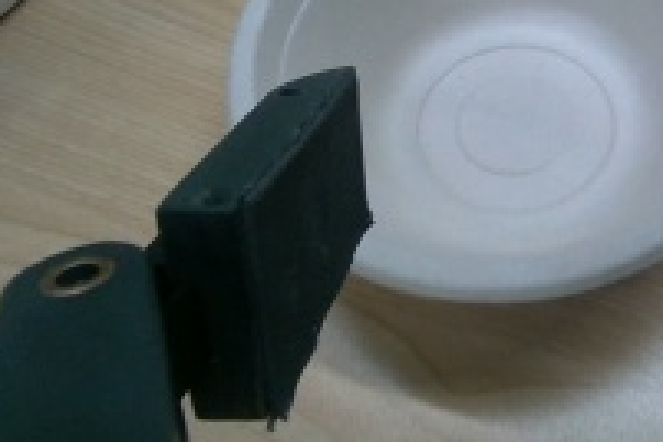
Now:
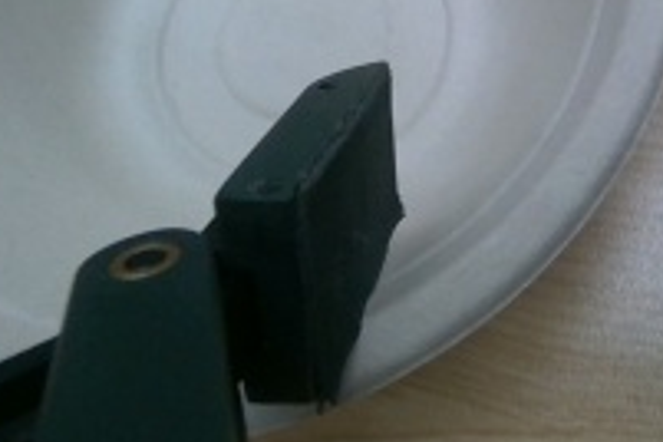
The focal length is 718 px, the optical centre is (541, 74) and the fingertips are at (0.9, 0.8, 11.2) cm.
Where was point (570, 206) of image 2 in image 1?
out of view
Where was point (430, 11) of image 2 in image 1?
[600, 113]
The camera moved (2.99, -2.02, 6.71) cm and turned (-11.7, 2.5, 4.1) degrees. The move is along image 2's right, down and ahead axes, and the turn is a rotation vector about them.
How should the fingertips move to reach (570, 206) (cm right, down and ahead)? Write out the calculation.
Match in image 1: out of view, so can't triangulate
Estimated depth ≈ 8.8 cm
Right of the camera = (x − centre x) × depth / focal length = (570 − 541) × 8.8 / 718 = 0.4 cm
Down from the camera = (y − centre y) × depth / focal length = (206 − 74) × 8.8 / 718 = 1.6 cm
Offset = (right, down, depth) − fingertips = (0.4, 1.6, 8.8) − (0.9, 0.8, 11.2) = (-0.5, 0.8, -2.4) cm
If I closed now, would that point be between the fingertips? maybe
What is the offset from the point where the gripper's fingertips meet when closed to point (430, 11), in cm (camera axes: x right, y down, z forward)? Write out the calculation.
Match in image 1: (600, 113)
Lens distortion: small
Corrected for the turn = (600, 113) rotated by (11.7, -2.5, -4.1) degrees = (566, -38)
Parallax in x = 566 − 430 = 136 px
Pixels from centre = 566 − 541 = 25 px
Depth = (focal length × move right − pixels from centre × move ahead) / parallax = (718 × 2.99 − 25 × 6.71) / 136 = (2146.82 − 167.75) / 136 = 1979.07 / 136 = 14.6 cm
Right of the camera = (x − centre x) × depth / focal length = (430 − 541) × 14.6 / 718 = -2.3 cm
Down from the camera = (y − centre y) × depth / focal length = (11 − 74) × 14.6 / 718 = -1.3 cm
Offset = (right, down, depth) − fingertips = (-2.3, -1.3, 14.6) − (0.9, 0.8, 11.2) = (-3.2, -2.1, 3.4) cm
If I closed now, would that point be between the fingertips? no
